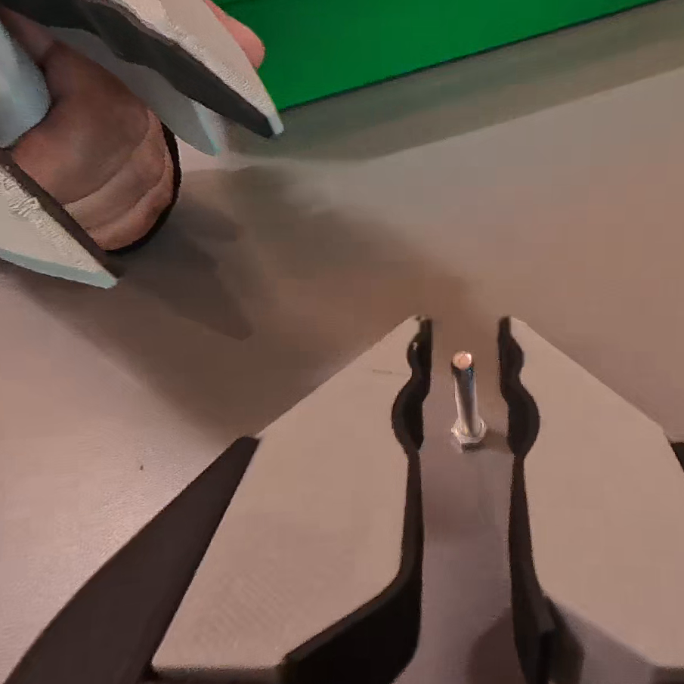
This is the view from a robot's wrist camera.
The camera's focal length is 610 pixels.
Can you tell if the surface at (365, 589) is more than 5 cm away from the camera? (Y/N)
Y

Looking at this photo, what's the depth of the surface at (63, 534) in centimeters? Round it. Digits only.
20

What's the depth to the surface at (425, 90) in centimeters? Round it. Digits only.
28

What's the depth of the surface at (592, 154) in this frame in centimeters? Round it. Digits only.
24

farther from camera: the surface at (75, 376) or the surface at (499, 66)?
surface at (499, 66)

The surface at (75, 376) from the surface at (365, 589), distance in centimeters? Round it. Digits only.
19

Tell me the distance from the viewpoint to the surface at (615, 656). [centimeters] Round it. Digits only.
6

